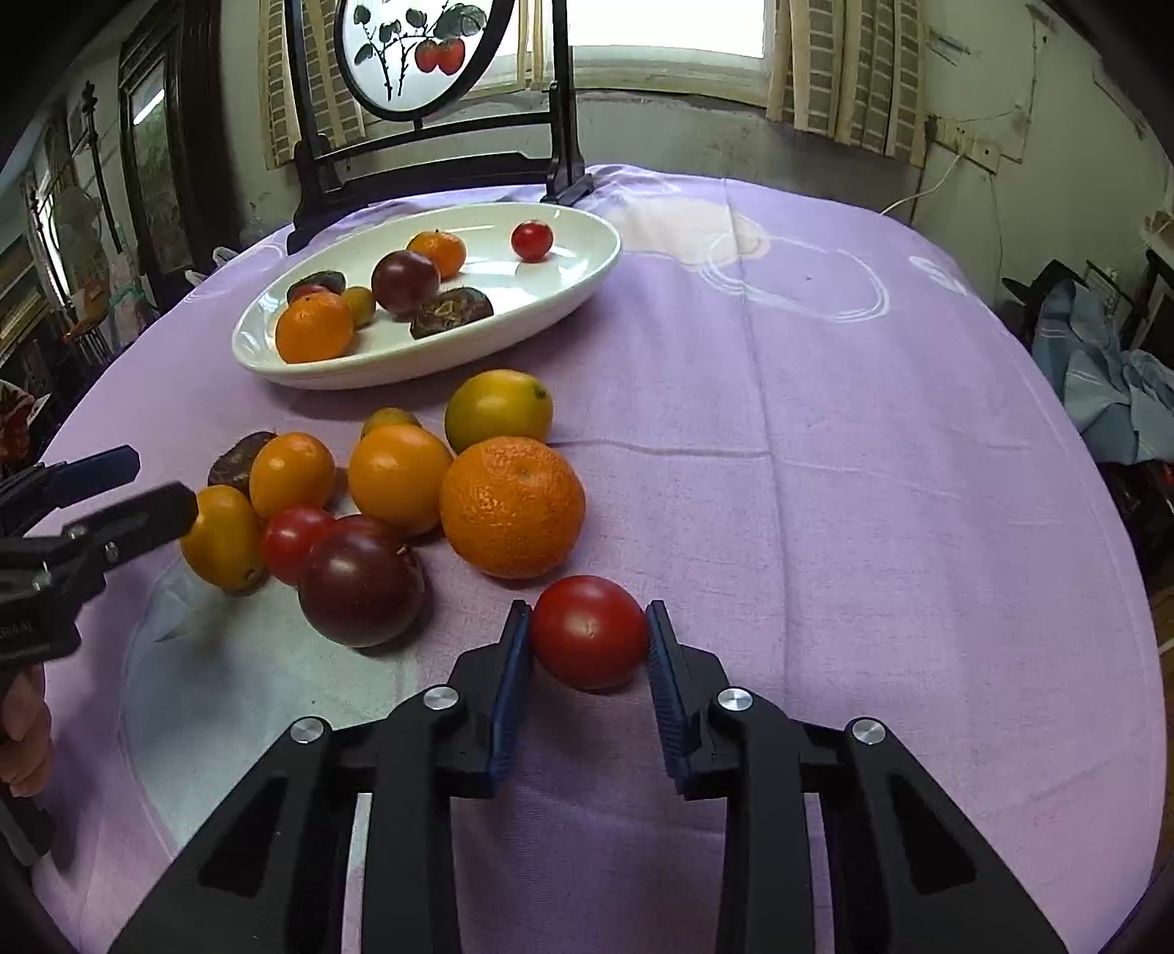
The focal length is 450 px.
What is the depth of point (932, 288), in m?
0.274
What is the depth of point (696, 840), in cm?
8.9
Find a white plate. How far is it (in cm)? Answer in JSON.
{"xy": [585, 236], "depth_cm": 27.4}
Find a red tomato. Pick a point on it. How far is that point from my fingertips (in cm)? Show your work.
Where the fingertips would meet: pixel (593, 624), depth ~ 12.9 cm
Red tomato: pixel (588, 634), depth ~ 10.5 cm
Forward = object depth - fingertip depth = 10.5 - 12.9 = -2.4 cm
Right of the fingertips ~ -0.1 cm
Down from the fingertips ~ -0.4 cm
Total distance = sqrt(forward**2 + right**2 + down**2) = sqrt((-2.4)**2 + (-0.1)**2 + (-0.4)**2) = 2.4 cm
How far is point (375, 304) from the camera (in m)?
0.234
